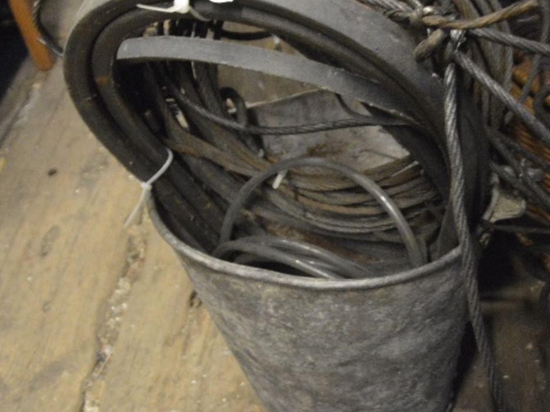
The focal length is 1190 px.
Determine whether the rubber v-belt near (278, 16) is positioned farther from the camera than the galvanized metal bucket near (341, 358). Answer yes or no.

no

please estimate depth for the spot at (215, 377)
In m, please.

1.305 metres

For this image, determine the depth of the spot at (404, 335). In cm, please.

104.2 centimetres

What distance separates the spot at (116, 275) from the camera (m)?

1.442 metres

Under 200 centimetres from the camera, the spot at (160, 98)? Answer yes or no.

yes

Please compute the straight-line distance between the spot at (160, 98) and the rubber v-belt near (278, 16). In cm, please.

27.0 centimetres

